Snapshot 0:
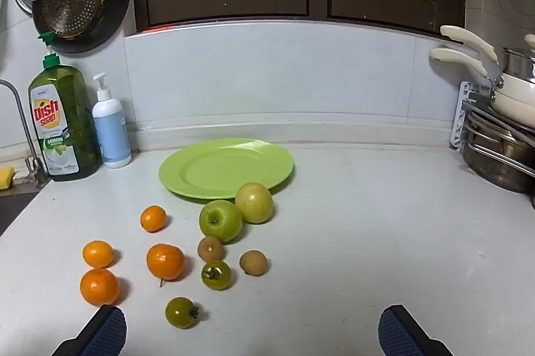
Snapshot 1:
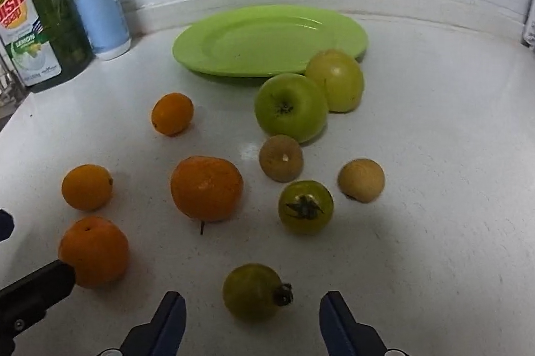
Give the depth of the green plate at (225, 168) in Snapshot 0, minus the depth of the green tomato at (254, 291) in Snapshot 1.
0.392 m

